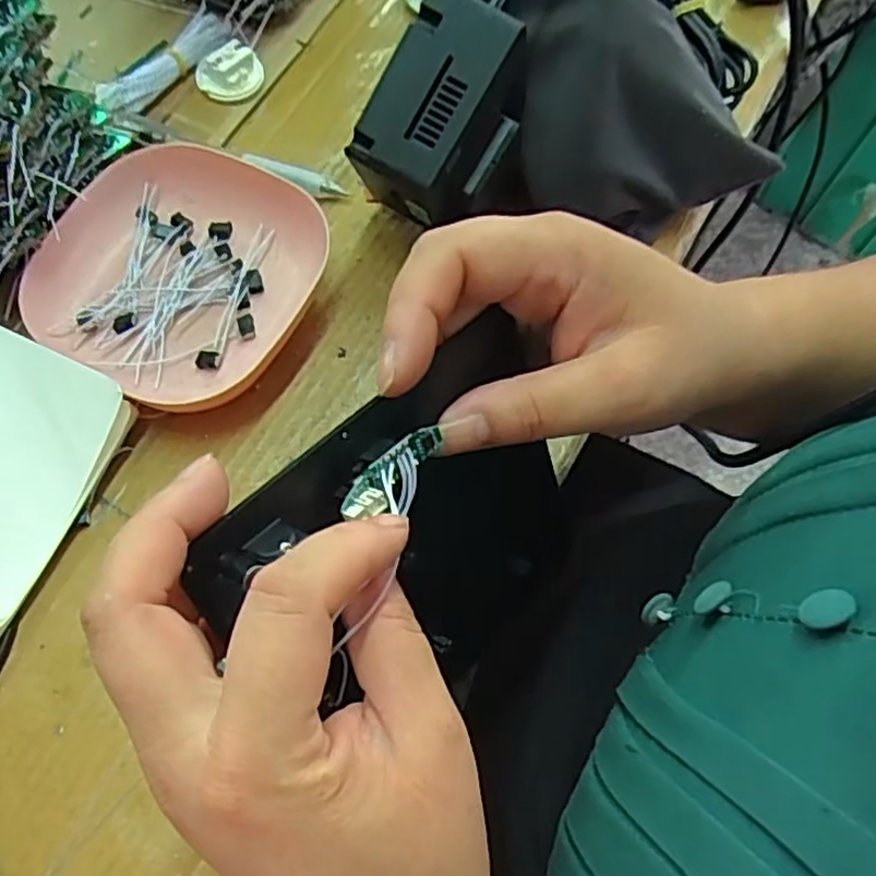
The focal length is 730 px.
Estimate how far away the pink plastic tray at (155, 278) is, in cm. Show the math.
Edge pixels: (269, 171), (127, 398)
Actual size ≈ 13.5 cm
Apparent size = √((269 − 127)² + (398 − 171)²) = 268 px
Depth = focal length × actual size ÷ apparent size = 730 × 13.5 ÷ 268 = 36.8 cm
